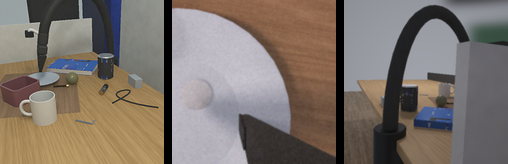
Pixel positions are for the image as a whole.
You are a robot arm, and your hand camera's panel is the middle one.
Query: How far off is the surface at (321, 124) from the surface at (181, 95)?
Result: 118 millimeters.
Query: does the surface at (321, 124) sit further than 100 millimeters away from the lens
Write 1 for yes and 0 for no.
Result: 1
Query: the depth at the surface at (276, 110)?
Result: 201 millimeters.
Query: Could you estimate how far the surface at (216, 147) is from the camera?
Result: 203 millimeters.
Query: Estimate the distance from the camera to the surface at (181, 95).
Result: 195 millimeters.
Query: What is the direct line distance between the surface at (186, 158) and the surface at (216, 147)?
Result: 25 millimeters.
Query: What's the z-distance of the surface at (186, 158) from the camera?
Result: 198 millimeters.
